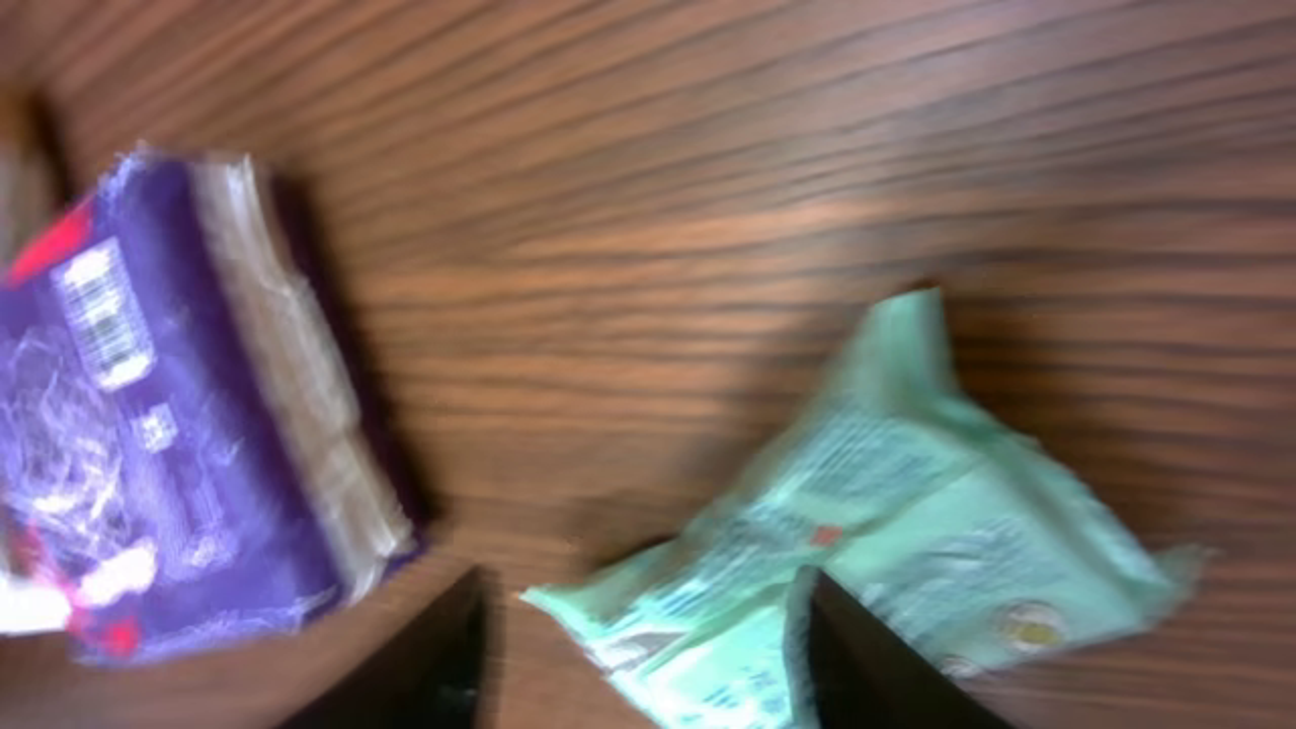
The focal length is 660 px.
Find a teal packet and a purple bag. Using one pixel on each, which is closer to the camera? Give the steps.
Teal packet: at (898, 495), depth ≈ 12.9 cm
Purple bag: at (205, 513), depth ≈ 17.0 cm
Comparison: 12.9 < 17.0
Closer to the camera: teal packet
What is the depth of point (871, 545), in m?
0.14
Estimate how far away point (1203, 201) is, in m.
0.12
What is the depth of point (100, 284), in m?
0.16
